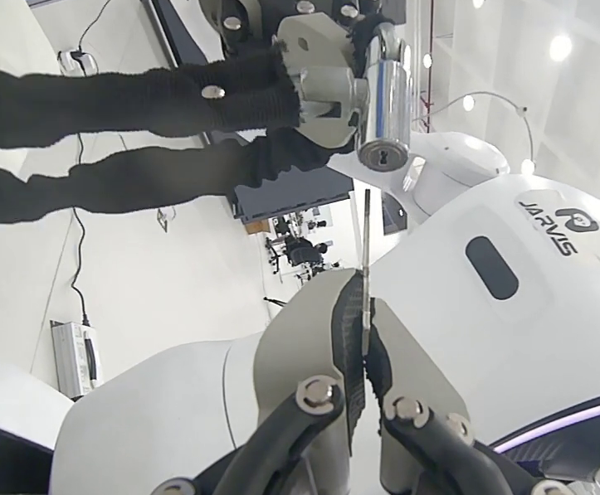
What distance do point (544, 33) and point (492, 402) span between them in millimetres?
5749

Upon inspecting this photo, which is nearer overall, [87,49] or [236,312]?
[87,49]

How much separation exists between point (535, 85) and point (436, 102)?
228.6 cm

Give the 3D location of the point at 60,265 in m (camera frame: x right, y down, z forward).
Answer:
(-0.822, 0.067, 1.495)

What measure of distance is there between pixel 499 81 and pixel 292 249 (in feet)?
12.45

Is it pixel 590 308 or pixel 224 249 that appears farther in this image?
pixel 224 249

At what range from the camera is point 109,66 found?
2413mm

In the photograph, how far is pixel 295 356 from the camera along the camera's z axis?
0.10 metres

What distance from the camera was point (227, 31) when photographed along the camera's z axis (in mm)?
199

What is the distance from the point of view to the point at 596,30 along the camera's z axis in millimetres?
3868

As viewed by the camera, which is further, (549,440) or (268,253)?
(268,253)

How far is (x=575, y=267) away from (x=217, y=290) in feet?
9.95

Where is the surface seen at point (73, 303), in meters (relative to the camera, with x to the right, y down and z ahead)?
(-0.787, 0.197, 1.493)

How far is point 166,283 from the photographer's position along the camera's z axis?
231.3 cm

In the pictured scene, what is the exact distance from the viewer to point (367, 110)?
5.33 inches

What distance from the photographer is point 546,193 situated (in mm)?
328

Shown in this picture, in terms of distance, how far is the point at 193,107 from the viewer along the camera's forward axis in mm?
152

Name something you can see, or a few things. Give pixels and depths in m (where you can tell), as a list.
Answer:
- keyhole (383,156): 0.129 m
- black fabric-covered cable (66,99)
- thin metal key (366,256)
- shiny silver cylinder (386,99): 0.133 m
